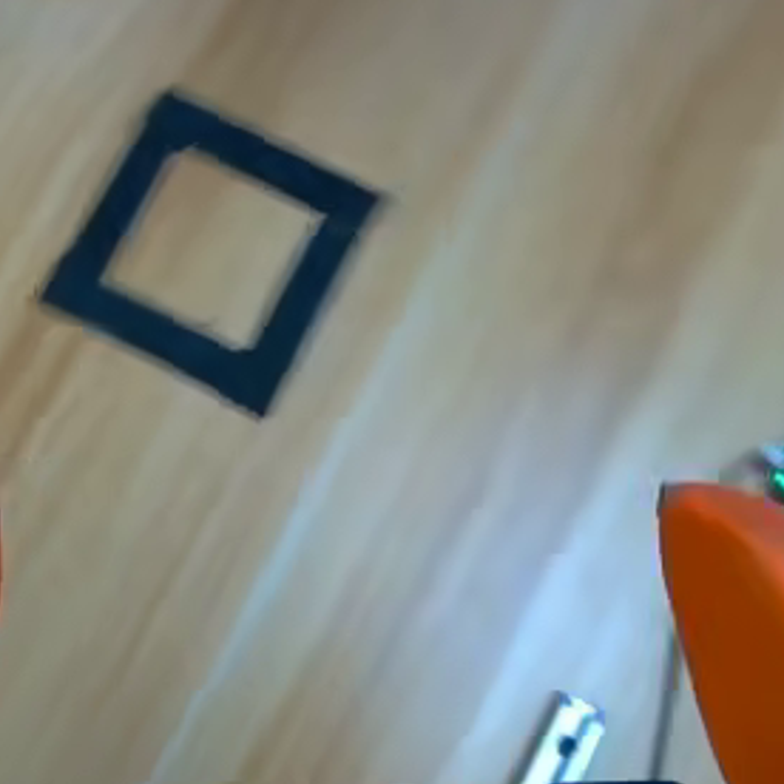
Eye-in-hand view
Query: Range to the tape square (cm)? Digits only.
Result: 43.7
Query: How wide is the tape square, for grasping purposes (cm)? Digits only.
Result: 9.9
